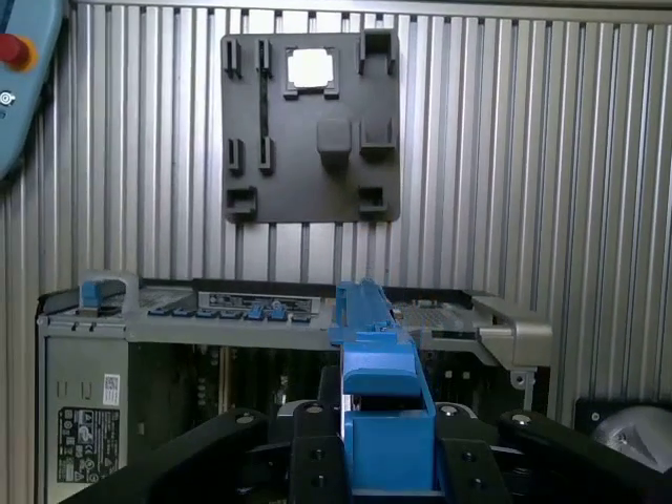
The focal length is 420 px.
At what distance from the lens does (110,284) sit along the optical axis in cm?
36.2

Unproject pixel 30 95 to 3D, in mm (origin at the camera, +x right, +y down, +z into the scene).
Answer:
(-333, -178, 450)

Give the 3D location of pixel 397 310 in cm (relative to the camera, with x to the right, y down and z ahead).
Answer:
(6.4, 5.4, 42.7)

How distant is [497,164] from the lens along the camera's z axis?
0.488 metres

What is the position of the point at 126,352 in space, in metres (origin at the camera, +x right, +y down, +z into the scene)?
(-0.168, 0.076, 0.333)

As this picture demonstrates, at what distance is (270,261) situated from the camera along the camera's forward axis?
0.494 metres

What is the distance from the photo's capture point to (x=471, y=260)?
494mm

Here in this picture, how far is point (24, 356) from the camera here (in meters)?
0.508

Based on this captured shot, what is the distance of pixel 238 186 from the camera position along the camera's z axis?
481 mm

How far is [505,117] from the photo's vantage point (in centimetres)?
48.7

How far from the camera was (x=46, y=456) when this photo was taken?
339 mm

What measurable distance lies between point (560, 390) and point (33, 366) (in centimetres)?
65.4

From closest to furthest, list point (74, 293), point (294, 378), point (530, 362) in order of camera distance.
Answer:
1. point (530, 362)
2. point (74, 293)
3. point (294, 378)

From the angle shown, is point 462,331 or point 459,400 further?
point 459,400

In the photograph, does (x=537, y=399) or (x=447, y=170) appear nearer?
(x=537, y=399)

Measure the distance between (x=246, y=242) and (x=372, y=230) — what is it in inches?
5.88

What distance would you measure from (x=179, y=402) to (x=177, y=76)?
37.1 centimetres

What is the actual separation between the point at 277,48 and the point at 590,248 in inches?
17.17

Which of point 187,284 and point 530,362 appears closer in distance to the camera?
point 530,362

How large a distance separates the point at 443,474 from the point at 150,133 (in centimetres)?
50.1

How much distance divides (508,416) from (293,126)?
1.392 feet

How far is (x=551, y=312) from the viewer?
0.498m

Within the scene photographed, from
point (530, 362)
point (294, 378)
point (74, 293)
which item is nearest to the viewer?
point (530, 362)
